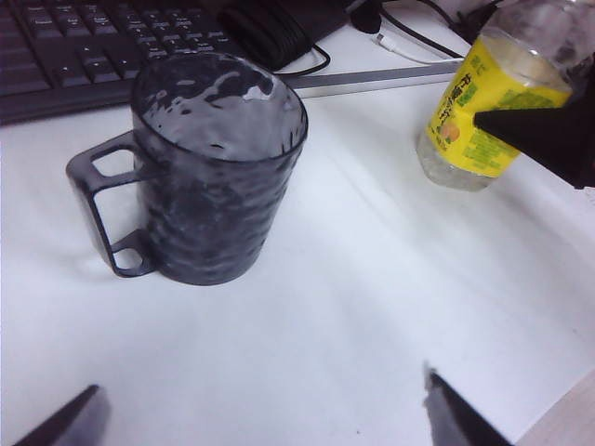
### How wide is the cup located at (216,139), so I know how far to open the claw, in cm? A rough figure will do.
Roughly 8 centimeters.

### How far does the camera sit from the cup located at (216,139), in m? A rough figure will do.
It's about 0.21 meters away.

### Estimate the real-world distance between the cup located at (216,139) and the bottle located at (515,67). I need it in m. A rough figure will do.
approx 0.19 meters

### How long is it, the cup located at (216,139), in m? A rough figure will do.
I'd put the cup located at (216,139) at 0.12 meters.

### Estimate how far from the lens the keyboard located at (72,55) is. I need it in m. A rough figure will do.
0.28 meters or so.

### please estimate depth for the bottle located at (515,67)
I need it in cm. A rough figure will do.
27 centimeters.

